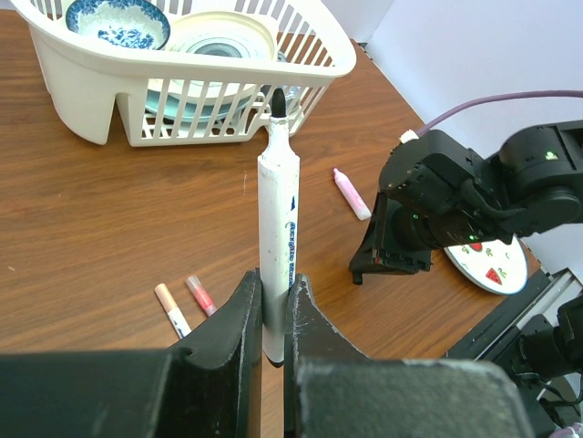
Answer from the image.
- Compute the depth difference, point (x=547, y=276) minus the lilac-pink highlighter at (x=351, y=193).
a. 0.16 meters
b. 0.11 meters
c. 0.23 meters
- a
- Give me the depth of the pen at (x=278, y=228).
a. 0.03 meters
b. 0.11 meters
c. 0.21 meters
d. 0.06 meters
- b
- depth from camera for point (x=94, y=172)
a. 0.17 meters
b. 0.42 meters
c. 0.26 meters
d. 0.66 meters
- b
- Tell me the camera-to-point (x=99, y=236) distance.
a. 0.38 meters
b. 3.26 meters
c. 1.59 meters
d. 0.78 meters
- a
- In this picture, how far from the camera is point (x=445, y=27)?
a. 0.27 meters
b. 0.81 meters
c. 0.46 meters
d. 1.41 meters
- b
